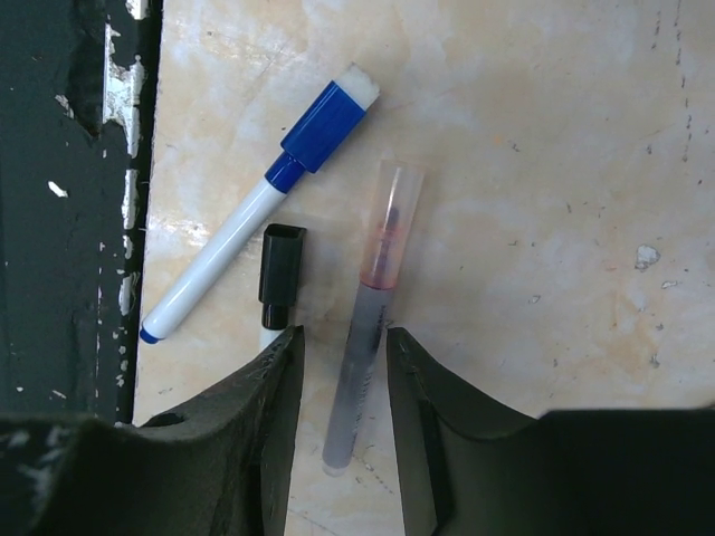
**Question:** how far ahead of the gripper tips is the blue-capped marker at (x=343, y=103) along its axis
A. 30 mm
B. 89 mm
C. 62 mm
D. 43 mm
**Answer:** A

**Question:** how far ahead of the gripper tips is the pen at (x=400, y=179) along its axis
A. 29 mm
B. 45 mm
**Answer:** A

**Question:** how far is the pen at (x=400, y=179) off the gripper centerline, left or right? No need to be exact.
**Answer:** right: 17 mm

